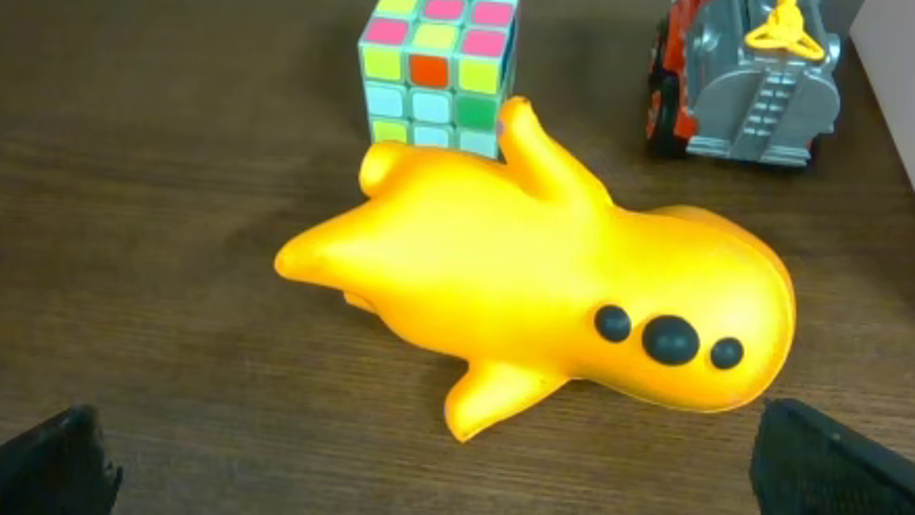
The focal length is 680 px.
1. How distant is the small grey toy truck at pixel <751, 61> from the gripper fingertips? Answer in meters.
0.184
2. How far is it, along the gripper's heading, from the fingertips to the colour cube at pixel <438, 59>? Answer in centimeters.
17.9
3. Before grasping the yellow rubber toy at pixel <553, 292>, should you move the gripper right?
Yes.
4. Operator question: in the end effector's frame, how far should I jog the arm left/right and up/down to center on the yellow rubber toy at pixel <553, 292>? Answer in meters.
0.032 to the right, 0.033 down
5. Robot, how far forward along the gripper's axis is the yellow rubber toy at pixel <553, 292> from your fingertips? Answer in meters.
0.085
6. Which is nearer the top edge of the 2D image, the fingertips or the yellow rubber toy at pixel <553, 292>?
The yellow rubber toy at pixel <553, 292>.
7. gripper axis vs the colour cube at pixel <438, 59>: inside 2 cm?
Yes.
